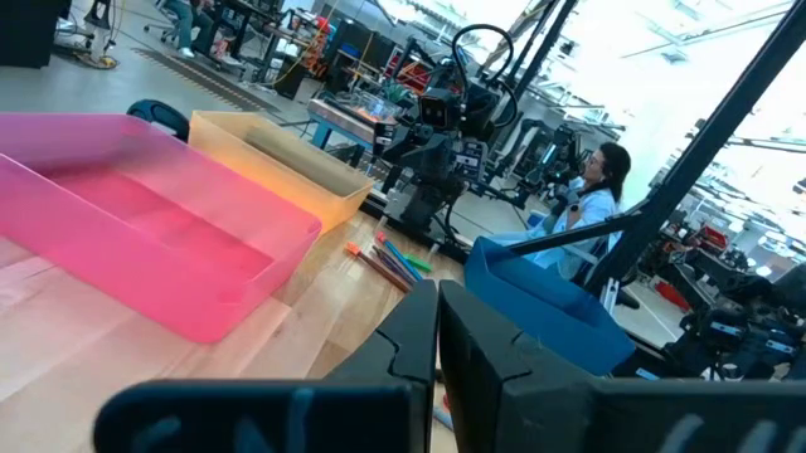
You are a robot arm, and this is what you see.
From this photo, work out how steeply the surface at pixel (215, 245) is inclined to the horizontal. 1°
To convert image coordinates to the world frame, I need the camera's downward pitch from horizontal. 17°
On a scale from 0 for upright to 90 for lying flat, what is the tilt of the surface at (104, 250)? 7°
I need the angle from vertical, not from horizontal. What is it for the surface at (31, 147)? 1°
